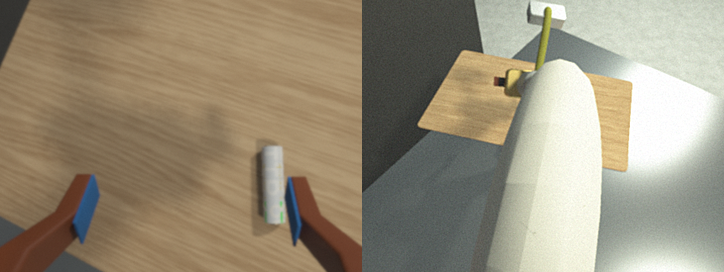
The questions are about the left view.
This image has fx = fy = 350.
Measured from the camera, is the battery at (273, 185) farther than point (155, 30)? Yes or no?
no
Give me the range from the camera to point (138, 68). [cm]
29.0 cm
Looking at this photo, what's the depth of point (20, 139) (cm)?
31.9 cm
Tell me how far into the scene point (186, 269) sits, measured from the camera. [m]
0.262 m
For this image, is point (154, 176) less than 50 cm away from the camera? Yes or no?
yes
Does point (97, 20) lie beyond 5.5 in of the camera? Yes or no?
yes
